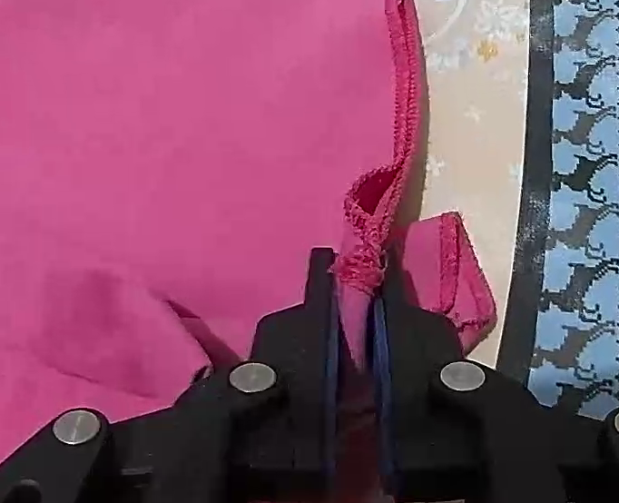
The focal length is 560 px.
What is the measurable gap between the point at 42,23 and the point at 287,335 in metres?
0.154

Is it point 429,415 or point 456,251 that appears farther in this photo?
point 456,251

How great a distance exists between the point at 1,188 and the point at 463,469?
149 millimetres

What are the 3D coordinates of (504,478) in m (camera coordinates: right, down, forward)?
(0.023, 0.029, 0.063)

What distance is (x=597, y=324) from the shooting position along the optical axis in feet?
0.395

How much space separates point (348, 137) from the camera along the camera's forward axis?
0.148m

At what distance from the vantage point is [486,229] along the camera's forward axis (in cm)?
13.8

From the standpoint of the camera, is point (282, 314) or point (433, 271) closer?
point (282, 314)

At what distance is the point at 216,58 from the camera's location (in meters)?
0.164

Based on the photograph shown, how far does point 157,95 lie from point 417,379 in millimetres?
120

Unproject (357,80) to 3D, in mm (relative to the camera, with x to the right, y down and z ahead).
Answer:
(13, -48, 154)

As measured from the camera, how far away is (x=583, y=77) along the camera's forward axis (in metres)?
0.144

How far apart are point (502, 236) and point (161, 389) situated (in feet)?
0.299

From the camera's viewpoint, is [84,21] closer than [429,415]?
No

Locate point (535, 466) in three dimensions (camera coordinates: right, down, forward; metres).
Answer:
(0.027, 0.028, 0.064)

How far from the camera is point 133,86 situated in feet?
0.538

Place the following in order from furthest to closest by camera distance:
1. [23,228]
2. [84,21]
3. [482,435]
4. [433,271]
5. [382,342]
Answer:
[84,21], [23,228], [433,271], [382,342], [482,435]

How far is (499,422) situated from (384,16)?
0.131m

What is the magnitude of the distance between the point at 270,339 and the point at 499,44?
0.118m

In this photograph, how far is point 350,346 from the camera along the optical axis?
0.106 meters

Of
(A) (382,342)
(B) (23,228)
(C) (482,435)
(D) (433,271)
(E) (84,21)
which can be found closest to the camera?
(C) (482,435)

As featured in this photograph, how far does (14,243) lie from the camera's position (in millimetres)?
144

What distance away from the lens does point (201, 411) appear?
0.077m
